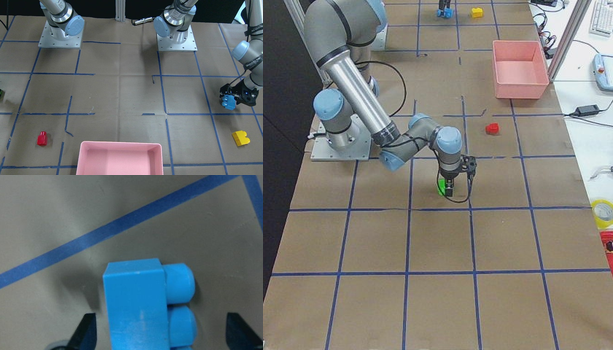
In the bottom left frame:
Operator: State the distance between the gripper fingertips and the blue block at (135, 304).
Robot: 0.039 meters
